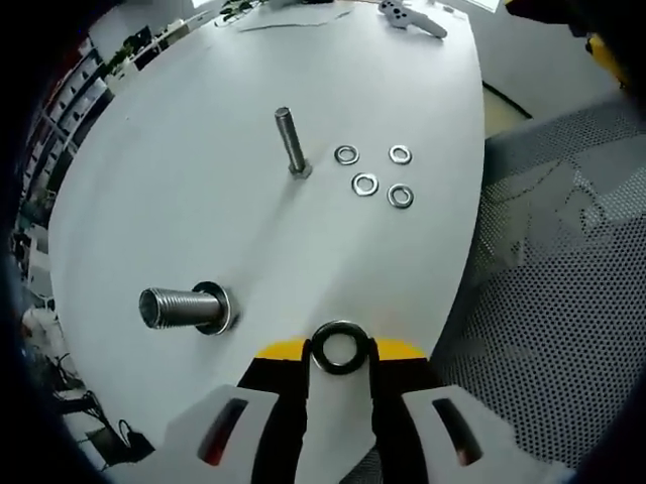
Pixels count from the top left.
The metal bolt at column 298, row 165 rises 6 centimeters from the table.
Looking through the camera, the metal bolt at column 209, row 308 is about 11 centimeters away.
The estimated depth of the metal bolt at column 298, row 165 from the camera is 14 centimeters.
